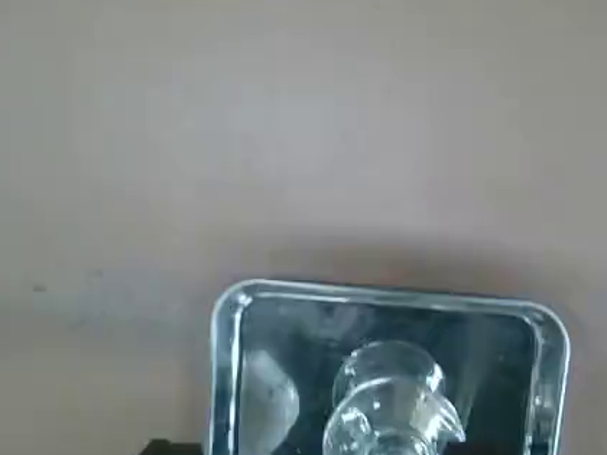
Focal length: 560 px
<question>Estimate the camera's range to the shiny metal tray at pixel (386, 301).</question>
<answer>Approx. 13.0 in.</answer>
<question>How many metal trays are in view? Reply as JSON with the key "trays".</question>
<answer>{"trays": 1}</answer>
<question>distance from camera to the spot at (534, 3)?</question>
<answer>Approx. 12.3 in.</answer>
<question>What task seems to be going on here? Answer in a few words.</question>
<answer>Handling glassware on a tray</answer>
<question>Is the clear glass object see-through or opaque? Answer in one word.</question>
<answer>See-through</answer>
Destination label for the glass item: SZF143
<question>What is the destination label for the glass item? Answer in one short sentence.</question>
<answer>The glass item's destination label is SZF143.</answer>
